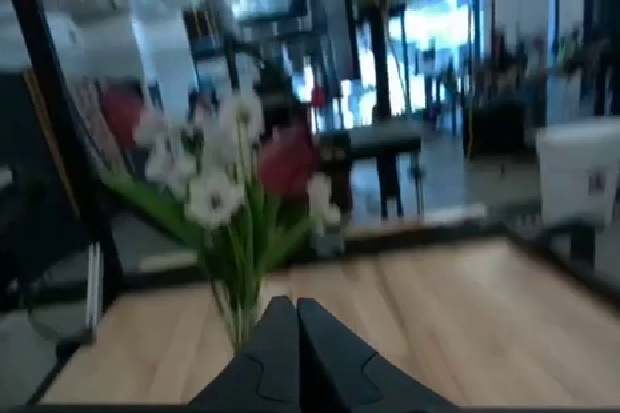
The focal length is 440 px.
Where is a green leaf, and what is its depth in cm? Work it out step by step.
Pixel: (163, 207)
Edge pixels: (120, 176), (202, 237)
Size in pixels = sqrt((202 - 120)^2 + (237 - 176)^2) = 102 px
Actual size ≈ 8.4 cm
Depth = focal length * actual size / size in pixels = 440 * 8.4 / 102 = 36.2 cm
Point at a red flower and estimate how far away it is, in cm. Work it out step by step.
Pixel: (122, 104)
Edge pixels: (115, 136), (125, 88)
Size in pixels = sqrt((125 - 115)^2 + (136 - 88)^2) = 49 px
Actual size ≈ 3.8 cm
Depth = focal length * actual size / size in pixels = 440 * 3.8 / 49 = 34.1 cm
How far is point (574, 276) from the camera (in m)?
0.598
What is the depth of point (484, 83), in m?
4.798
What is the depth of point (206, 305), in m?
0.730
